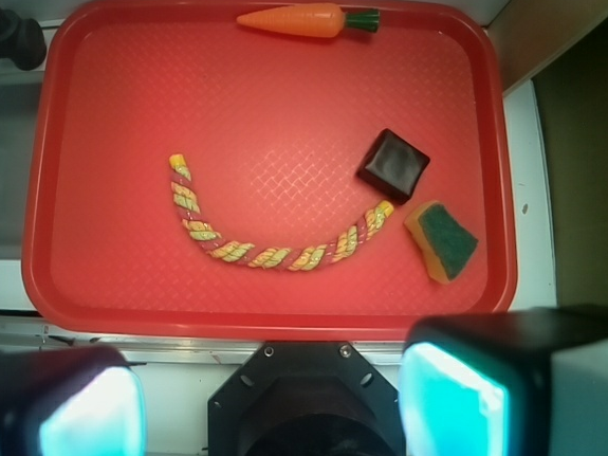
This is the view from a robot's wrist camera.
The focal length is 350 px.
Q: From the surface at x=353, y=85, how far is the surface at x=497, y=189? A rough figure will do.
A: 16 cm
Q: depth from camera for the surface at x=568, y=280
A rough figure will do.
A: 31 cm
Q: what depth is the surface at x=338, y=67 at
A rough figure will do.
A: 32 cm
Q: What's the distance from my viewpoint to the surface at x=374, y=263? A rough figure will do.
A: 30 cm
Q: I'd like the distance from the camera to the surface at x=497, y=189. A rough figure will do.
A: 31 cm
Q: Range to the surface at x=353, y=85? A rough figure will do.
A: 32 cm
Q: What's the depth to the surface at x=53, y=64? A rough figure will do.
A: 28 cm
Q: In three-dimensional space, how far apart are the surface at x=374, y=263 and the surface at x=338, y=67? A rough figure will do.
A: 18 cm
